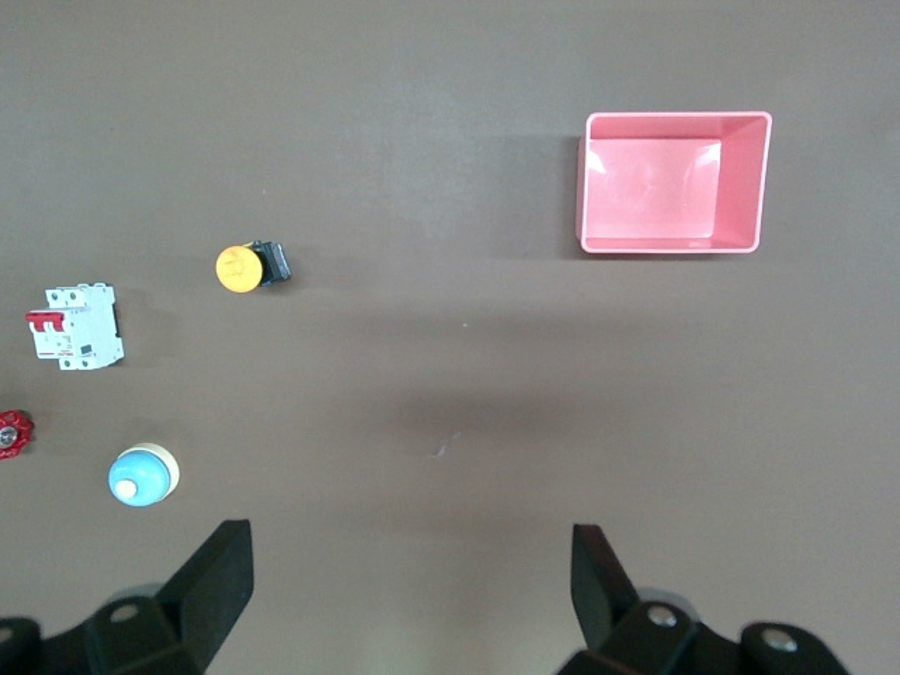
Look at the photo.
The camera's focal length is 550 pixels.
From the wrist camera, does the yellow button show up left or right of the gripper?

That's left.

lateral offset of the pink box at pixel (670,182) from the gripper fingers?

Probably 21.4 centimetres right.

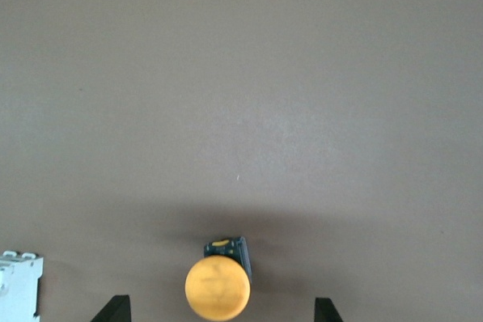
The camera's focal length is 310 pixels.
lateral offset of the yellow button at pixel (216,283) from the gripper fingers?

Probably 0.7 centimetres left.

